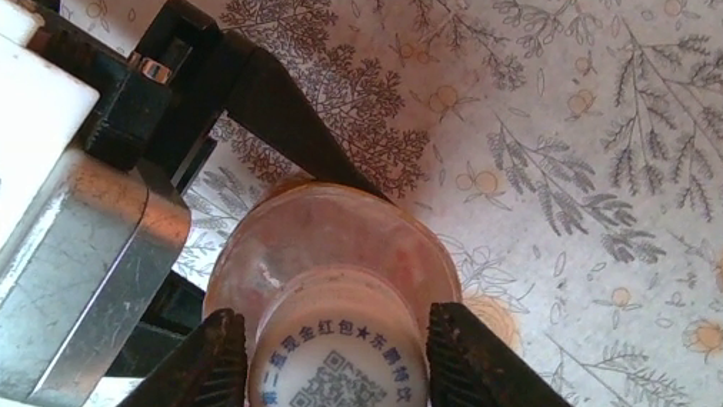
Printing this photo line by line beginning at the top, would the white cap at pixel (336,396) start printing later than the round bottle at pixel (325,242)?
yes

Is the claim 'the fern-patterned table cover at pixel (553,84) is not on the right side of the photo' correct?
no

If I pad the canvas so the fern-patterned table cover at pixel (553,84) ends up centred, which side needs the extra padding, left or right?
right

